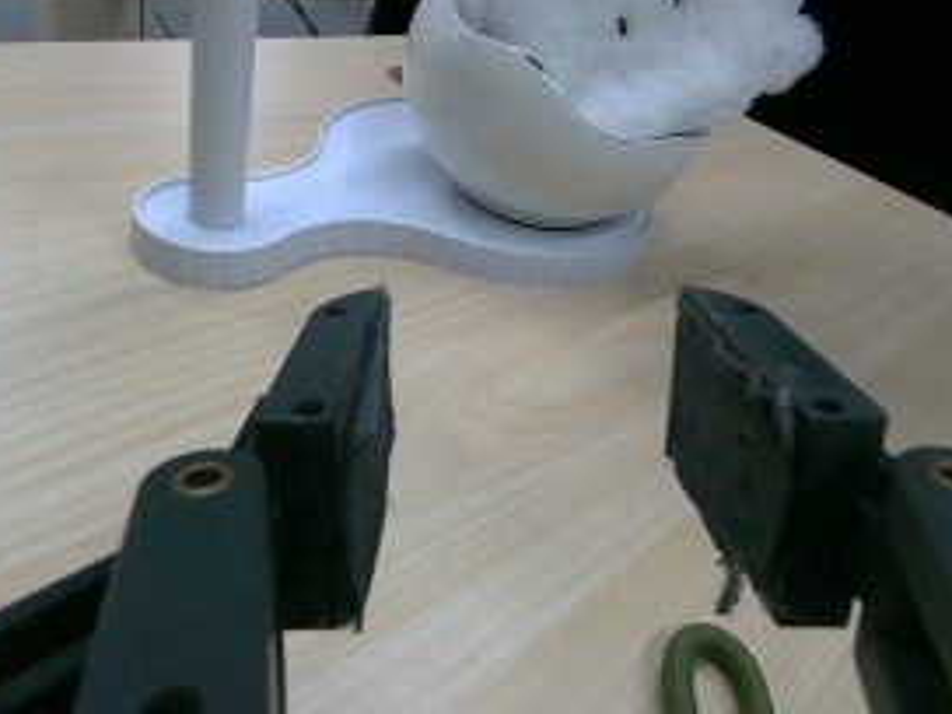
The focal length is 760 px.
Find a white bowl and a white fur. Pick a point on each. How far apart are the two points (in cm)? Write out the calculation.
White bowl: pixel (540, 169), depth ≈ 29.4 cm
White fur: pixel (722, 47), depth ≈ 30.2 cm
Offset across the image ≈ 8.9 cm
Depth offset = 30.2 - 29.4 = 0.8 cm
Total distance = √(offset across the image² + depth offset²) = √(8.9² + 0.8²) = 8.9 cm
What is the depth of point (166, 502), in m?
0.065
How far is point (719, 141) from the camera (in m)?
0.545
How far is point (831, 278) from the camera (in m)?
0.395
